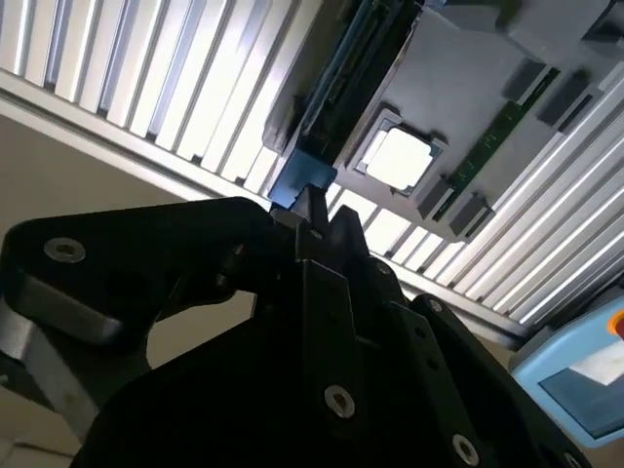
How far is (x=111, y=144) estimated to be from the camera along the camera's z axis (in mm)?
329

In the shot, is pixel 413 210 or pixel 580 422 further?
pixel 580 422

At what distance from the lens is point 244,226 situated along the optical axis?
4.12 inches

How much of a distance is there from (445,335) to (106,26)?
307mm

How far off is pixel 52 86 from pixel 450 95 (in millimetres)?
310

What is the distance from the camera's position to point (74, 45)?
283mm

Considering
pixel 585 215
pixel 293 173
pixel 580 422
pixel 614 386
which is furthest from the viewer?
pixel 580 422

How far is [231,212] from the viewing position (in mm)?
108

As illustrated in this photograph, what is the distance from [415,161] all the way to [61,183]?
310 millimetres

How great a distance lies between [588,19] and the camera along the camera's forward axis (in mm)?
141

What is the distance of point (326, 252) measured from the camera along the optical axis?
115mm

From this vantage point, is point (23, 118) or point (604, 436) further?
point (604, 436)

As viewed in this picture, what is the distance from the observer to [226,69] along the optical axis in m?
0.29

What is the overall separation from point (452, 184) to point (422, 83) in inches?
3.33

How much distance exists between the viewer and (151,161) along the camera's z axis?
337mm

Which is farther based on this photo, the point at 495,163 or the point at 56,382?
the point at 495,163

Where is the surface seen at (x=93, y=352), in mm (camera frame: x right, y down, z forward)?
(-38, 21, 67)

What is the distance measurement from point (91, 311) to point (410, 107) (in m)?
0.28

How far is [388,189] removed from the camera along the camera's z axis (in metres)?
0.33

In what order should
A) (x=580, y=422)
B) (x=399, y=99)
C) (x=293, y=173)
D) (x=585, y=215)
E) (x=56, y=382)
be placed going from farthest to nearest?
(x=580, y=422), (x=585, y=215), (x=399, y=99), (x=293, y=173), (x=56, y=382)

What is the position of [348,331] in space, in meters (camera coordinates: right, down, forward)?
(0.008, 0.021, 0.083)

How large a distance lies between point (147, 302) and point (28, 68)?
321mm

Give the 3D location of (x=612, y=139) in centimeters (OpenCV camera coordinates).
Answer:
(24.5, -7.5, 30.9)
